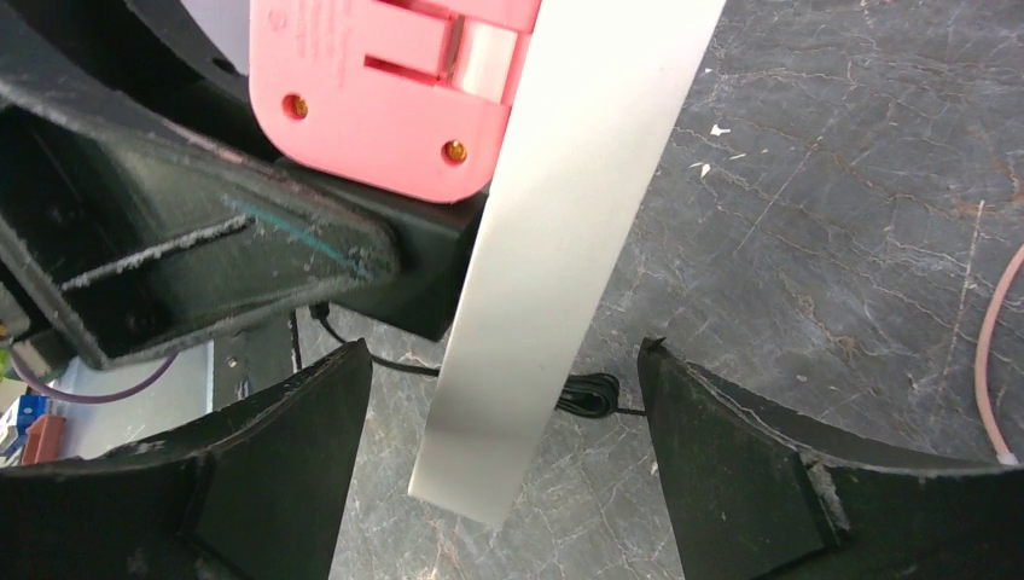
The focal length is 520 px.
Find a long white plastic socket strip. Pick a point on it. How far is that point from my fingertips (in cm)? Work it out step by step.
Where the fingertips would meet: pixel (503, 350), depth ≈ 15.0 cm
Long white plastic socket strip: pixel (616, 51), depth ≈ 9.1 cm
Forward = object depth − fingertip depth = 9.1 − 15.0 = -5.9 cm
Right of the fingertips ≈ 2.0 cm
Down from the fingertips ≈ -5.9 cm
Distance = √(forward² + right² + down²) = √((-5.9)² + 2.0² + (-5.9)²) = 8.6 cm
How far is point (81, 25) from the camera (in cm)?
13.9
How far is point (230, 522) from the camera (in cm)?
7.4
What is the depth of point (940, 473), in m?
0.046
